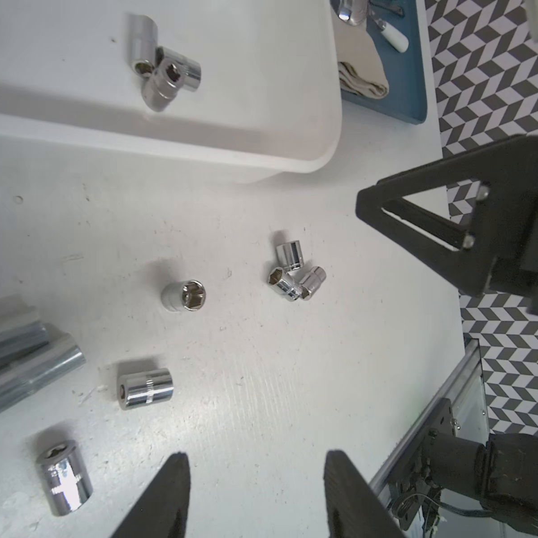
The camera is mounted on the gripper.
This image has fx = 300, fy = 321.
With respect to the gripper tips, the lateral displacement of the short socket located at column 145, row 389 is 48mm left.
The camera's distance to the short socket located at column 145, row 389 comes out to 160mm.
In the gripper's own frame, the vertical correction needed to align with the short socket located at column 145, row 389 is 32mm down.
